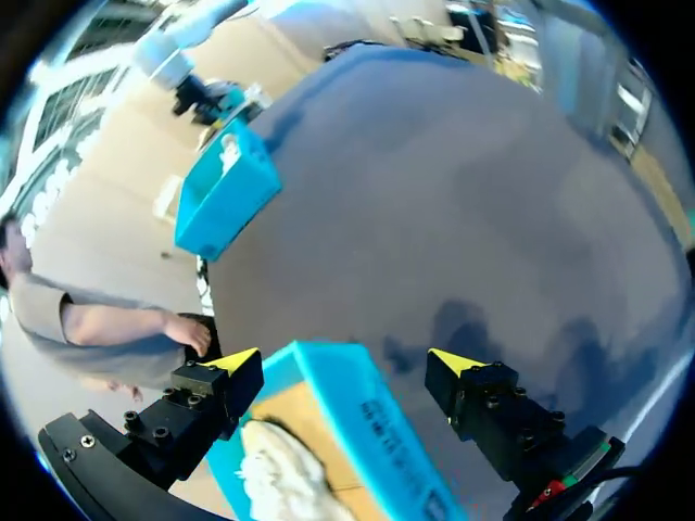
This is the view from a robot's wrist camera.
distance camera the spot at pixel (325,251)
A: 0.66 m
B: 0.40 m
B
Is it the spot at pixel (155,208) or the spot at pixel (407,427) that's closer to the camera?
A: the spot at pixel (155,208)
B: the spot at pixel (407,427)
B
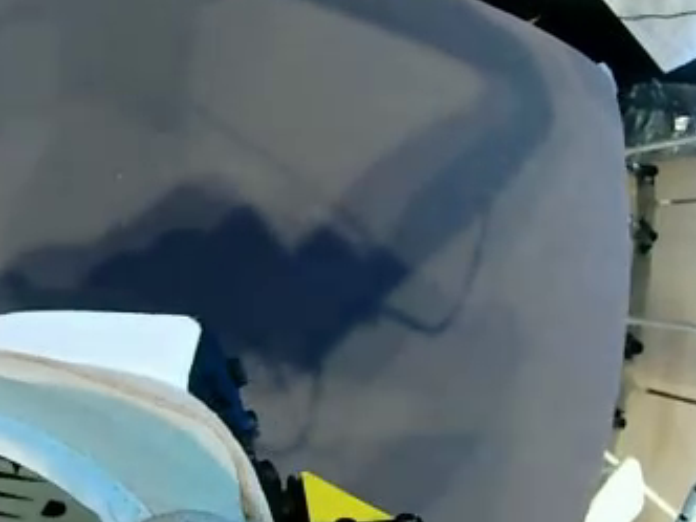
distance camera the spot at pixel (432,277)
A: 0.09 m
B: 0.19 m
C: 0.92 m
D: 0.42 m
D
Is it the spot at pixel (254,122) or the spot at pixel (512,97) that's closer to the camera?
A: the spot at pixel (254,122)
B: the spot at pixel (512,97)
A
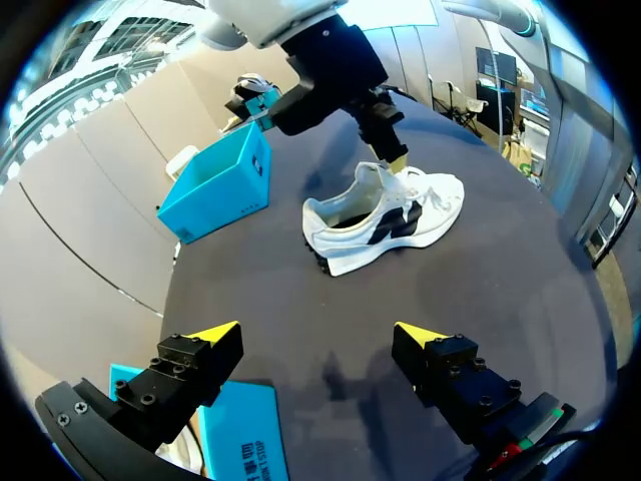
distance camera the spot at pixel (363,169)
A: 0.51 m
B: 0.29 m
B
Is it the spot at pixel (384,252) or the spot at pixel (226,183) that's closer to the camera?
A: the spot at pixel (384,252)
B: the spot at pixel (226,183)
A
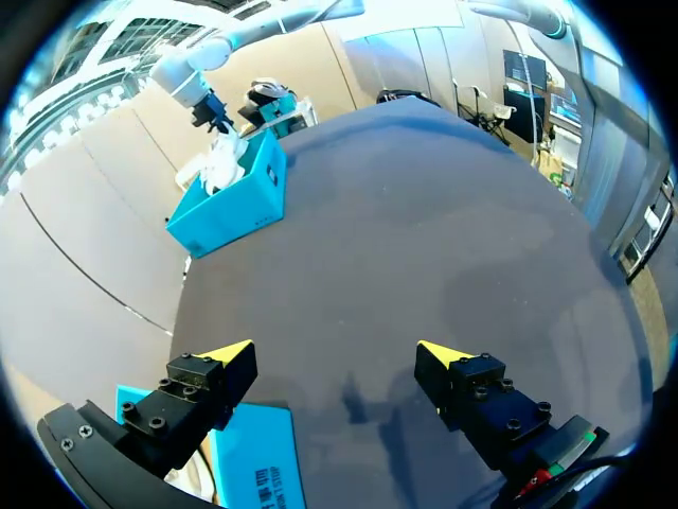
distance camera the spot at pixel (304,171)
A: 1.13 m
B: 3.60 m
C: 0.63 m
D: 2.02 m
C
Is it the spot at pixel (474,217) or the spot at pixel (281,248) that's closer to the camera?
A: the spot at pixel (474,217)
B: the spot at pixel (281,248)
A
